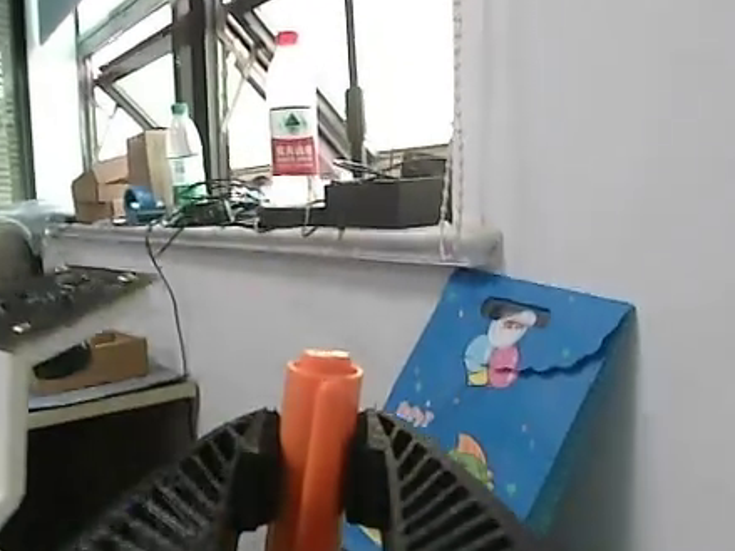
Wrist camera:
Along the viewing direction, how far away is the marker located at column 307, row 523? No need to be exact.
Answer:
It's roughly 12 centimetres from the lens.
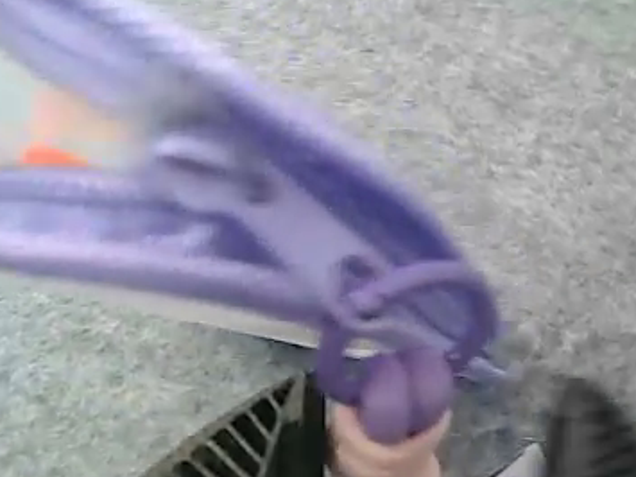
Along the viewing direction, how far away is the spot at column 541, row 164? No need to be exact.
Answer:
It's roughly 31 centimetres from the lens.
